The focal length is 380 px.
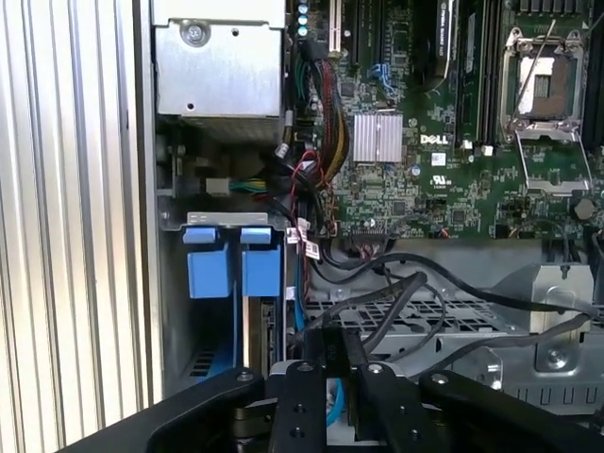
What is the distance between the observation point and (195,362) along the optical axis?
0.275m

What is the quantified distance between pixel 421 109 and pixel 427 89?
1.63 inches

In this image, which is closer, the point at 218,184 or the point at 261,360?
the point at 261,360

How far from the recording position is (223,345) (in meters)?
0.305

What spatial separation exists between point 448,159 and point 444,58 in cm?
10.3

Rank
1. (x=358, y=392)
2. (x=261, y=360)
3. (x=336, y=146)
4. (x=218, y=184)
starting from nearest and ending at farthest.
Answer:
(x=358, y=392) < (x=261, y=360) < (x=218, y=184) < (x=336, y=146)

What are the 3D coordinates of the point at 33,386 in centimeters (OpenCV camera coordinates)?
(-26.1, 15.1, 35.9)

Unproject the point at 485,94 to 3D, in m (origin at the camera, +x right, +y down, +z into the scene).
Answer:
(0.162, -0.120, 0.326)

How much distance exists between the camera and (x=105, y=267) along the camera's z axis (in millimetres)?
357

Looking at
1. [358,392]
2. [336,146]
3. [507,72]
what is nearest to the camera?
[358,392]

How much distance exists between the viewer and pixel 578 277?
279mm

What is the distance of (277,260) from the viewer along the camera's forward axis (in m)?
0.209

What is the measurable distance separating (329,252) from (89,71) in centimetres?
27.8

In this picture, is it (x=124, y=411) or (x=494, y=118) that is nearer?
(x=494, y=118)

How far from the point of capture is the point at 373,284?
0.366m

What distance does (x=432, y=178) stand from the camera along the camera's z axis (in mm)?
347

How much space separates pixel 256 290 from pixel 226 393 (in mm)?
114

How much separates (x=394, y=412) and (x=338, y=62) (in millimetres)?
309

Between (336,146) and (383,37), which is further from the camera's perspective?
(383,37)

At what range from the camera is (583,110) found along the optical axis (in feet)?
1.127

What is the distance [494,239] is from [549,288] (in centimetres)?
9.8

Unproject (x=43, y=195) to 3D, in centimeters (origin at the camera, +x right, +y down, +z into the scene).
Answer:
(-24.0, -3.3, 34.5)

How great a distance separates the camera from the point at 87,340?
36.0cm
